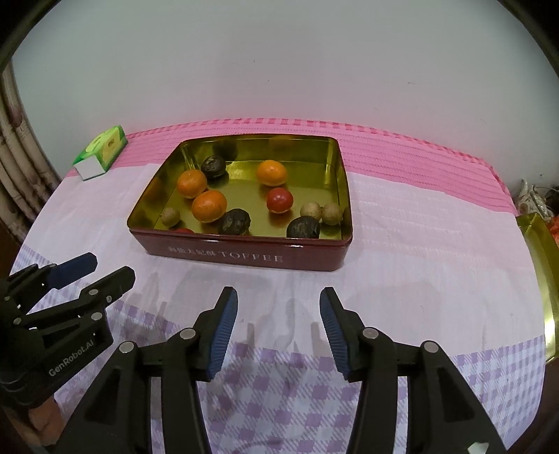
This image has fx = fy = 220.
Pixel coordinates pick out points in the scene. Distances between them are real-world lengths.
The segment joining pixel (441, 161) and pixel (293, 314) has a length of 0.376 metres.
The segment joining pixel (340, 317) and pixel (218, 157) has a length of 0.273 metres.
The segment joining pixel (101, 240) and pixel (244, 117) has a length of 0.355 metres.
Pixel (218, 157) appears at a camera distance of 0.288 metres.
